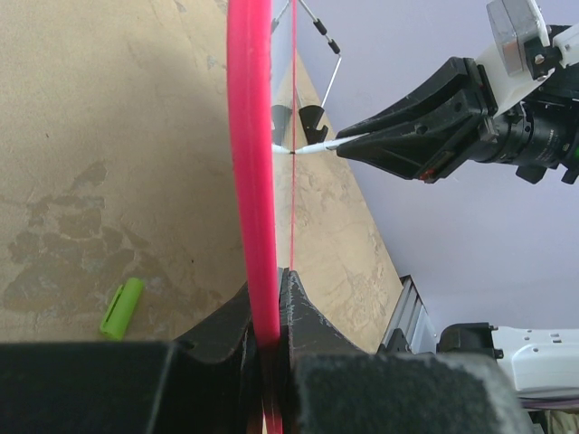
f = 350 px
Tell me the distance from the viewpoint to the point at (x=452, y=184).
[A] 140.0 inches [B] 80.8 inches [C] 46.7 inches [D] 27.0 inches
[D]

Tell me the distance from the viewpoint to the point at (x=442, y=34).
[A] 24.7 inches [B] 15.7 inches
[A]

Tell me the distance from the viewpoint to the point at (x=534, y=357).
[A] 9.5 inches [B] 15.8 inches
[B]

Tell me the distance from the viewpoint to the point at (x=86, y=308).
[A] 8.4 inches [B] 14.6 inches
[A]

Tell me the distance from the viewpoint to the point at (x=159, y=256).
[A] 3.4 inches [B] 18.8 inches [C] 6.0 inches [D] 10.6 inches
[D]

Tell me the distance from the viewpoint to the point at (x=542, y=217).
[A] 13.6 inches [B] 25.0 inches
[B]

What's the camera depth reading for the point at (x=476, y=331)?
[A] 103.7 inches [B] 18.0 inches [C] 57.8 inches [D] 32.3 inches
[B]

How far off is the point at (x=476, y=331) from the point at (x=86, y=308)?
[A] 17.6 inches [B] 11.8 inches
[A]

